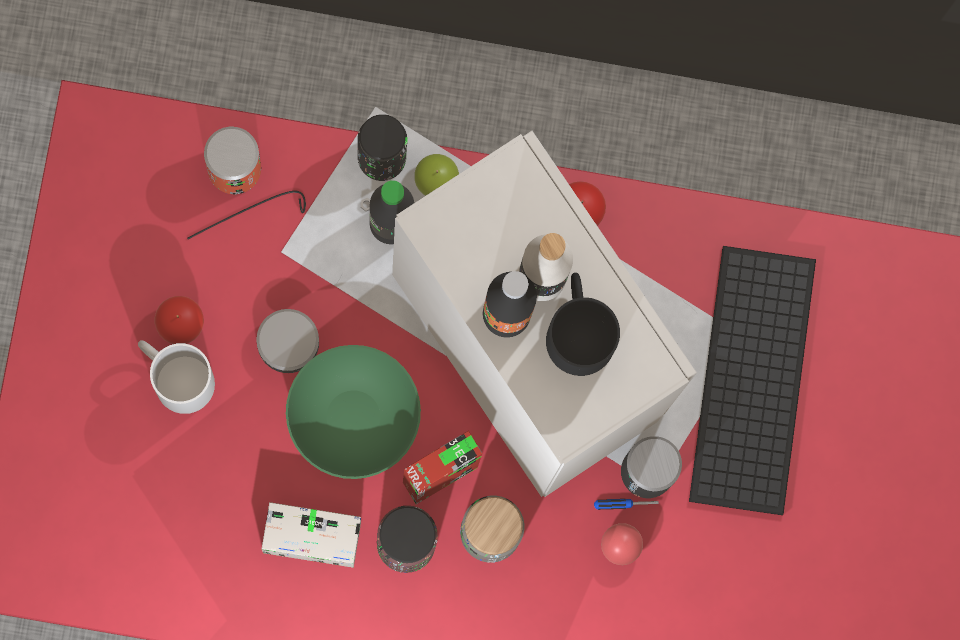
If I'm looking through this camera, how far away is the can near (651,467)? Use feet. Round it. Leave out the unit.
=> 14
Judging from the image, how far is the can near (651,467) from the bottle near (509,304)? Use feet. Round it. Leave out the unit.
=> 2
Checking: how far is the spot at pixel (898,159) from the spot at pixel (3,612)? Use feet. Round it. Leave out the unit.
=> 6
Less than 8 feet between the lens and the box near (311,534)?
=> no
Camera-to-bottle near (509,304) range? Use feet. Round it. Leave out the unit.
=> 12
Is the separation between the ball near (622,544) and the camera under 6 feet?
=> no
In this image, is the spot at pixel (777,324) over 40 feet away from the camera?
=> no
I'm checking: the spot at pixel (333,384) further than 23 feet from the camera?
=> no
